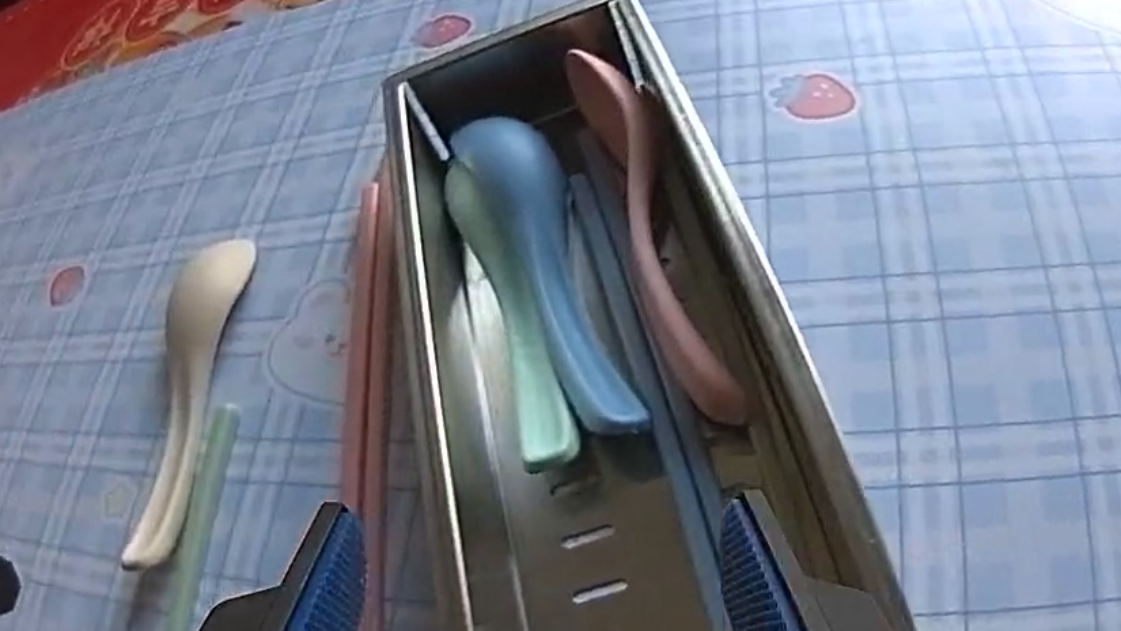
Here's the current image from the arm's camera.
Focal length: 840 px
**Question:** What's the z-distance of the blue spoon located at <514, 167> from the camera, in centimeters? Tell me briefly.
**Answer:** Estimated at 27.3 cm.

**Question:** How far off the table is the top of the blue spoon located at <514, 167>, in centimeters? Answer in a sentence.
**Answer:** Its top is 2.6 cm up.

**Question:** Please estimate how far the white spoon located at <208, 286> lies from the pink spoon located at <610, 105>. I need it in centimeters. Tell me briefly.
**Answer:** Roughly 16.5 cm.

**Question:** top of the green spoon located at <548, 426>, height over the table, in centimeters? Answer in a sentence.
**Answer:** Its top is 1.9 cm up.

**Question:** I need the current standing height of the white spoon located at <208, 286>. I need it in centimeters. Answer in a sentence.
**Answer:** It's 1.7 cm tall.

